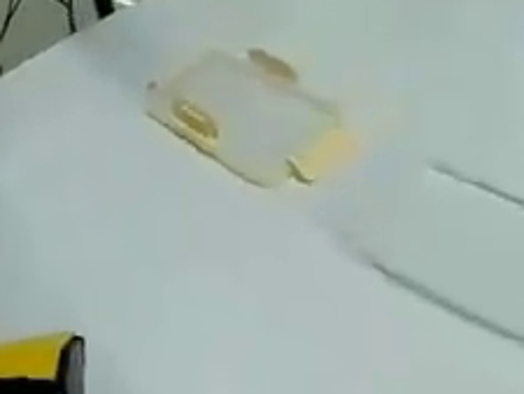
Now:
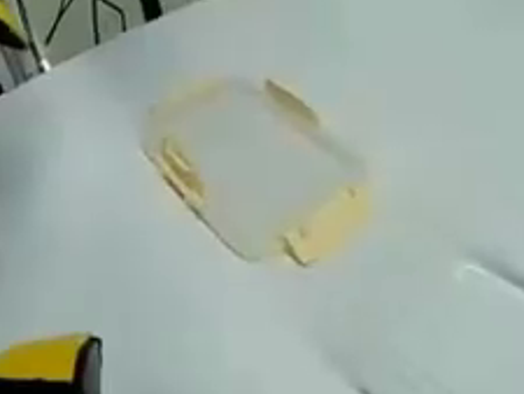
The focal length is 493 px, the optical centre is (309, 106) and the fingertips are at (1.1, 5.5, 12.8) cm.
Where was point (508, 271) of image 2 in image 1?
[472, 178]
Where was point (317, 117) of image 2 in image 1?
[297, 75]
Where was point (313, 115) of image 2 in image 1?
[293, 74]
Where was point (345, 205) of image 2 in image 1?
[335, 137]
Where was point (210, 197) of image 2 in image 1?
[223, 140]
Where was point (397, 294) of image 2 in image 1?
[388, 198]
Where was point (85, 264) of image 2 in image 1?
[119, 209]
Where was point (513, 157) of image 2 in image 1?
[462, 97]
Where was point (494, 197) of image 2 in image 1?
[451, 126]
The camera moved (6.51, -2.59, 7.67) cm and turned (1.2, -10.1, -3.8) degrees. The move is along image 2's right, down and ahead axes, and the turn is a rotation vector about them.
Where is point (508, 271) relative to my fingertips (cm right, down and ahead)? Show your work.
In image 1: (472, 178)
Lens distortion: too large to triangulate
Estimated depth ≈ 26.0 cm
Right of the camera ≈ 11.6 cm
Down from the camera ≈ 9.6 cm
Offset = (right, down, depth) - fingertips = (11.6, 9.6, 26.0) - (1.1, 5.5, 12.8) = (10.5, 4.1, 13.2) cm
Is that point where the fingertips would close? no
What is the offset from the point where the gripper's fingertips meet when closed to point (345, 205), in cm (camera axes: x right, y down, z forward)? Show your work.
In image 1: (335, 137)
Lens distortion: small
Corrected for the turn = (335, 137) rotated by (-1.2, 10.1, 3.8) degrees = (421, 153)
Parallax in x = 421 - 345 = 76 px
Pixels from centre = 421 - 309 = 112 px
Depth = (focal length × move right - pixels from centre × move ahead) / parallax = (493 × 6.51 - 112 × 7.67) / 76 = (3209.43 - 859.04) / 76 = 2350.39 / 76 = 30.9 cm
Right of the camera = (x - centre x) × depth / focal length = (345 - 309) × 30.9 / 493 = 2.3 cm
Down from the camera = (y - centre y) × depth / focal length = (205 - 106) × 30.9 / 493 = 6.2 cm
Offset = (right, down, depth) - fingertips = (2.3, 6.2, 30.9) - (1.1, 5.5, 12.8) = (1.2, 0.7, 18.1) cm
Is that point where the fingertips would close? no
